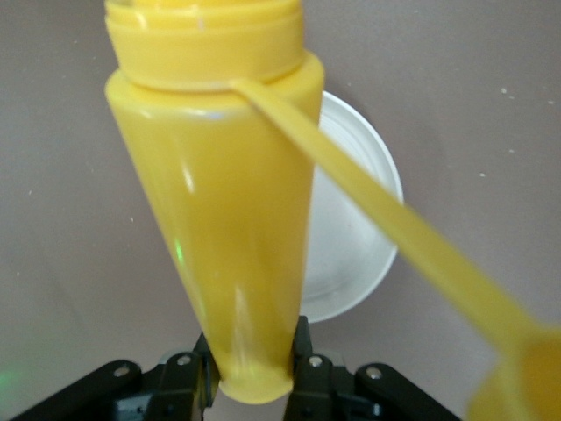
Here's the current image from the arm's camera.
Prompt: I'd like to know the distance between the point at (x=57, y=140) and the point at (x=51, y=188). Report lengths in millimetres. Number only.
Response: 52

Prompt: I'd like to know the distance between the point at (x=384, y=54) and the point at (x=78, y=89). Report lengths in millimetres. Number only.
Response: 265

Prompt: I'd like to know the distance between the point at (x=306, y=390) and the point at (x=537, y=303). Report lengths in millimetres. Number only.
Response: 260

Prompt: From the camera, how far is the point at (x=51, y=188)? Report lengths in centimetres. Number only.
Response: 34.4

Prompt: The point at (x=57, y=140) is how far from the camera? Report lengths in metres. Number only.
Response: 0.326

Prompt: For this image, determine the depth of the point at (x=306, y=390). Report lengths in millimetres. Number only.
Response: 97

